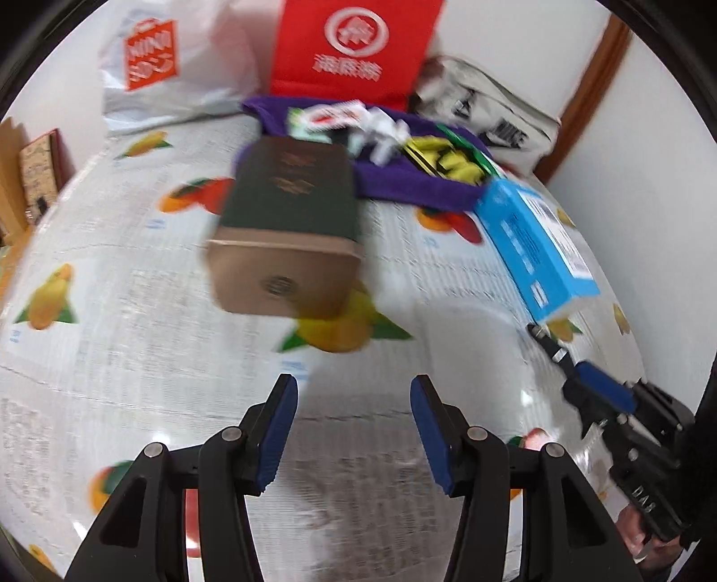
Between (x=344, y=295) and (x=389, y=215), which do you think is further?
(x=389, y=215)

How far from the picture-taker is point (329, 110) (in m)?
0.243

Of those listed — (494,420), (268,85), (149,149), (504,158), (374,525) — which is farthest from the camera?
(504,158)

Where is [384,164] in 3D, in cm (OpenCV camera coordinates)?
(3.5, -16.9, 28.4)

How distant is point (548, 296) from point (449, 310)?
10.6 cm

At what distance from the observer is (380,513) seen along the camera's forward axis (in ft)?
0.398

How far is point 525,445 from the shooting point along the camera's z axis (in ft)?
0.527

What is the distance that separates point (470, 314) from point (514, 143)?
1.433ft

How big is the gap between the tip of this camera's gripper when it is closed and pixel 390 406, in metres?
0.040

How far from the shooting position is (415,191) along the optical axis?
24.5 centimetres

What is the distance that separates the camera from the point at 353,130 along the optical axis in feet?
0.803

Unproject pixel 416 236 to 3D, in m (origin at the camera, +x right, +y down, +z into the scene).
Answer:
(0.057, -0.069, 0.242)

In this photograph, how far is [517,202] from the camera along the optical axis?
9.06 inches

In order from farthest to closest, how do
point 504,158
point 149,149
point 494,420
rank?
1. point 504,158
2. point 149,149
3. point 494,420

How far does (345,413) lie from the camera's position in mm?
147

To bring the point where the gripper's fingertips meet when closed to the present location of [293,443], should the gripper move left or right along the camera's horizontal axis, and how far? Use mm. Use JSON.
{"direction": "left", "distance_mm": 32}

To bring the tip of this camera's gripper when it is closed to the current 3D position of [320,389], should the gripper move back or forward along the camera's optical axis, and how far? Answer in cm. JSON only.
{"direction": "forward", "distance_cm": 2.0}

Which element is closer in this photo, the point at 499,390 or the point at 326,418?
the point at 326,418

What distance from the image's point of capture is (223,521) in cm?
4.3

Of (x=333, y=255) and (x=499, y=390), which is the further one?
(x=499, y=390)

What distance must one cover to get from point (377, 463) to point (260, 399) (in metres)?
0.074

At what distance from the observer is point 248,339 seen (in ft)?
0.507

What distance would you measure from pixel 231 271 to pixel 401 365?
115mm

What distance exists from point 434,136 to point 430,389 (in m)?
0.441

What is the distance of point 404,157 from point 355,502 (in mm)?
366

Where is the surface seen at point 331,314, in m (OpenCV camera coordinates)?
(-0.014, 0.002, 0.170)

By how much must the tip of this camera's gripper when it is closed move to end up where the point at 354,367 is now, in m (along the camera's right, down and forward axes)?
(0.000, -0.001, 0.032)
